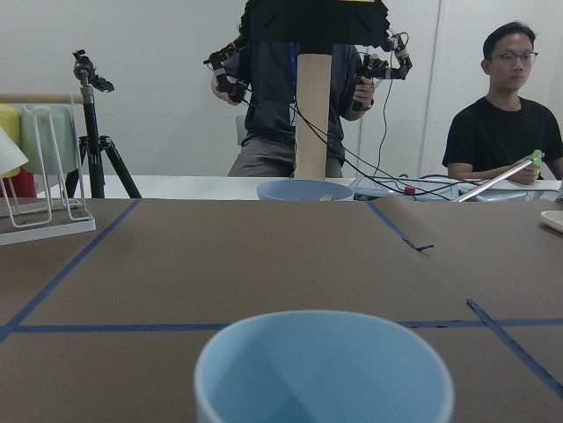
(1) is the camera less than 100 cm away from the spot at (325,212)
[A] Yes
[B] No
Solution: A
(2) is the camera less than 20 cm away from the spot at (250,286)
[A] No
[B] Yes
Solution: A
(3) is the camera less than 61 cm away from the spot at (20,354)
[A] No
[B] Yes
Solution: B
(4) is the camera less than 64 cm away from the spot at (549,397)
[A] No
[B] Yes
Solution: B
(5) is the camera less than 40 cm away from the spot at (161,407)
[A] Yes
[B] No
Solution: A
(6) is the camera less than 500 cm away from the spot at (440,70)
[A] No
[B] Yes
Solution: B
